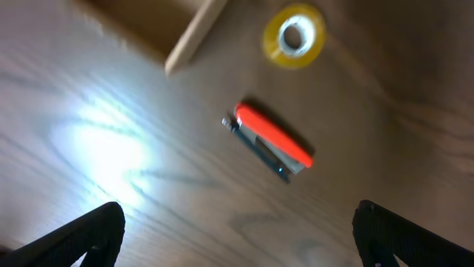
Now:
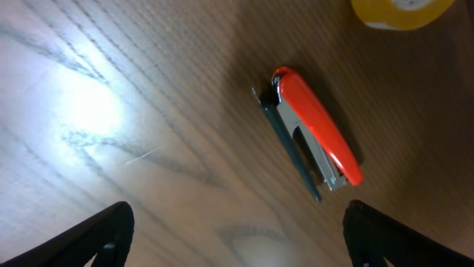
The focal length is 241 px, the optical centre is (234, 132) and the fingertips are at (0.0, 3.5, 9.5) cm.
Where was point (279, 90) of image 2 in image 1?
[238, 117]
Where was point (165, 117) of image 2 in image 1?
[175, 149]
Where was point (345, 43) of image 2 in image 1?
[274, 82]
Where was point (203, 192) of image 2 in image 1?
[210, 194]
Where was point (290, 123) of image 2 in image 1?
[252, 136]
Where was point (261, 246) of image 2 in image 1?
[263, 228]
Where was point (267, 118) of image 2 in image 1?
[236, 136]
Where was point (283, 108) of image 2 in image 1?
[243, 127]
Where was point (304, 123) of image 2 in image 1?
[258, 133]
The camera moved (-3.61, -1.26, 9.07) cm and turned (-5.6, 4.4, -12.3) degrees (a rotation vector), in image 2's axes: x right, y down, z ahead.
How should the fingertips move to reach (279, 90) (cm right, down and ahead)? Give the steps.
Same point in image 1: (238, 117)
Lens distortion: small
Corrected for the turn = (238, 117) rotated by (5.6, -4.4, 12.3) degrees = (225, 92)
Disparity in x = 225 − 279 = -54 px
Pixels from centre = 225 − 234 = -9 px
Depth = (focal length × move right − pixels from centre × move ahead) / disparity = (241 × (-3.61) − (-9) × 9.07) / (-54) = (-870.01 − (-81.63)) / (-54) = -788.38 / (-54) = 14.6 cm
Right of the camera = (x − centre x) × depth / focal length = (279 − 234) × 14.6 / 241 = 2.7 cm
Down from the camera = (y − centre y) × depth / focal length = (90 − 132) × 14.6 / 241 = -2.5 cm
Offset = (right, down, depth) − fingertips = (2.7, -2.5, 14.6) − (0.0, 3.5, 9.5) = (2.7, -6.0, 5.1) cm
Between the fingers? no
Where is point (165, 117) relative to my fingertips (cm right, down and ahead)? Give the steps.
Same point in image 1: (175, 149)
Lens distortion: small
Corrected for the turn = (175, 149) rotated by (5.6, -4.4, 12.3) degrees = (155, 110)
Disparity in x = 155 − 165 = -10 px
Pixels from centre = 155 − 234 = -79 px
Depth = (focal length × move right − pixels from centre × move ahead) / disparity = (241 × (-3.61) − (-79) × 9.07) / (-10) = (-870.01 − (-716.53)) / (-10) = -153.48 / (-10) = 15.3 cm
Right of the camera = (x − centre x) × depth / focal length = (165 − 234) × 15.3 / 241 = -4.4 cm
Down from the camera = (y − centre y) × depth / focal length = (117 − 132) × 15.3 / 241 = -1.0 cm
Offset = (right, down, depth) − fingertips = (-4.4, -1.0, 15.3) − (0.0, 3.5, 9.5) = (-4.4, -4.5, 5.8) cm
Between the fingers? no
